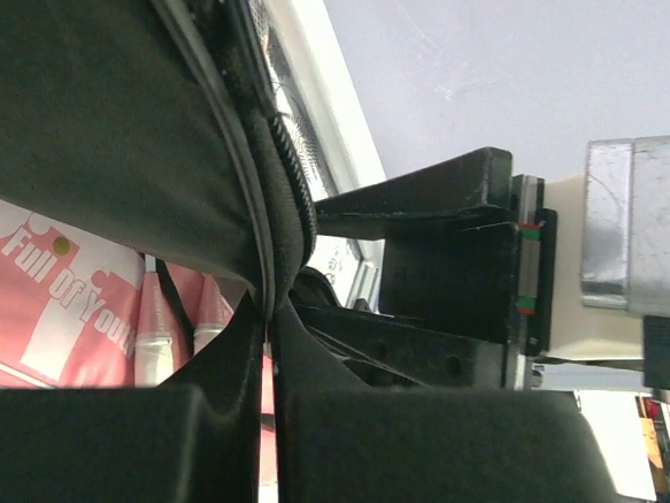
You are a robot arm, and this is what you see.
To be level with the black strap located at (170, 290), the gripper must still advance 120mm.
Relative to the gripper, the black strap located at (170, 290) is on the left.
